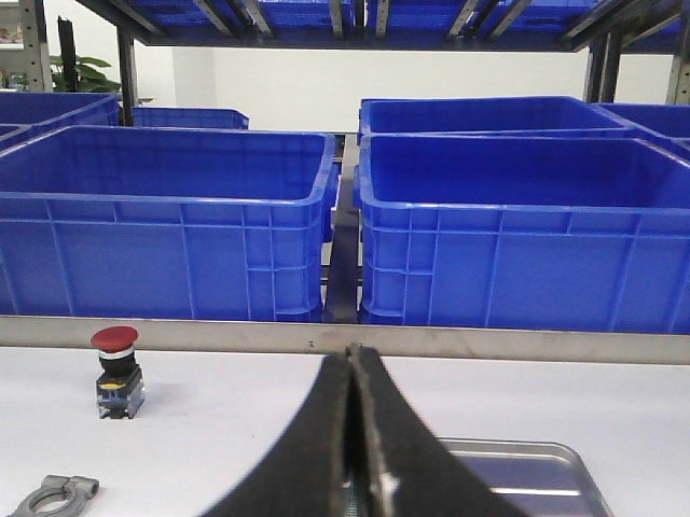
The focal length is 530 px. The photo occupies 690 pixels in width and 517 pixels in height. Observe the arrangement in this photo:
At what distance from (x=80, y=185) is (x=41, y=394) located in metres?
0.42

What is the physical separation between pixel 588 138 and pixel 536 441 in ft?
1.65

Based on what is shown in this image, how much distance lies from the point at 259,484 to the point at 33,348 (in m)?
0.64

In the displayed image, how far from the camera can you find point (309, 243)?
56.9cm

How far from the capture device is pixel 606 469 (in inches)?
16.58

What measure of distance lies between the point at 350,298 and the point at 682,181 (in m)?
0.43

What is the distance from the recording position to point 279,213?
541mm

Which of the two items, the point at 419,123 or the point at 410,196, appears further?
the point at 419,123

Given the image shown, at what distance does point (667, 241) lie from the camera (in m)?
0.53

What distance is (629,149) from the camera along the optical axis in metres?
0.77

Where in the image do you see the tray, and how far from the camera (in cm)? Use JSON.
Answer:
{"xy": [539, 453], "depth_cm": 42.8}

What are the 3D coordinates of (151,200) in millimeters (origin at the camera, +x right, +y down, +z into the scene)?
(-194, -46, 543)

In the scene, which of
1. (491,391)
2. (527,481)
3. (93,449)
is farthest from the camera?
(491,391)

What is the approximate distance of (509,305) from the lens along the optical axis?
1.889 ft

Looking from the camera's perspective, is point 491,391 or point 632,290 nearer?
point 491,391

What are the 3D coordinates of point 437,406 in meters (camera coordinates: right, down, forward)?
(0.089, 0.151, 0.500)

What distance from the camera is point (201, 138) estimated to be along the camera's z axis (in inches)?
32.41

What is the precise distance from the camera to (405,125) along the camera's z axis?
3.569ft
